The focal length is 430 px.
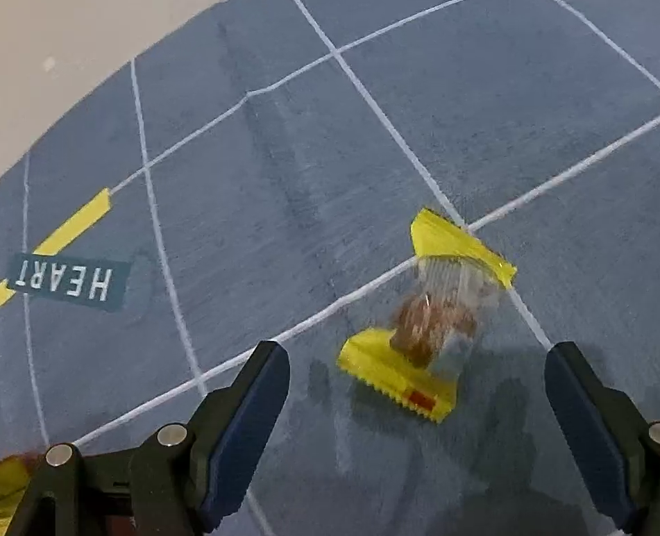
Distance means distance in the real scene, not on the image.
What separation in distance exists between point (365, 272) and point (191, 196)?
10.0 cm

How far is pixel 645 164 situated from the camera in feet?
0.447

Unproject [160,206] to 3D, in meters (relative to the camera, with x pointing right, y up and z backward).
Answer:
(-0.089, 0.030, -0.210)

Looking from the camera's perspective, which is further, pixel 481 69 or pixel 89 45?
pixel 89 45

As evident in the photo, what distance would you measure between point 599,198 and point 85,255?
0.260 meters

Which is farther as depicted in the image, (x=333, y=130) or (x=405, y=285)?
(x=333, y=130)

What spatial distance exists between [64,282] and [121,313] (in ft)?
0.197

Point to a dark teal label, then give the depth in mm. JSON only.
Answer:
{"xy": [65, 283], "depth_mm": 219}

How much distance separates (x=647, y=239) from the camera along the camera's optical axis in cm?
12.8

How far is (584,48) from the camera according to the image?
0.534ft

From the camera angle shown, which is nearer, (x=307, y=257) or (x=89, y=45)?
(x=307, y=257)

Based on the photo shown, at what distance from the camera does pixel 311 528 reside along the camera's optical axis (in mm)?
136

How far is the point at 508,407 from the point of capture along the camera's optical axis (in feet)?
0.422

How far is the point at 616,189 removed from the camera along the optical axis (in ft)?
0.453

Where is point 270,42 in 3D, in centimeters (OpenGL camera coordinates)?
(-4.1, 13.1, -22.8)

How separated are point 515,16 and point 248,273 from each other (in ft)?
0.611

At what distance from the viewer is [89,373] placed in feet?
0.632

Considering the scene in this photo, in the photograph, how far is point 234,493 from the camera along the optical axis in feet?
0.255
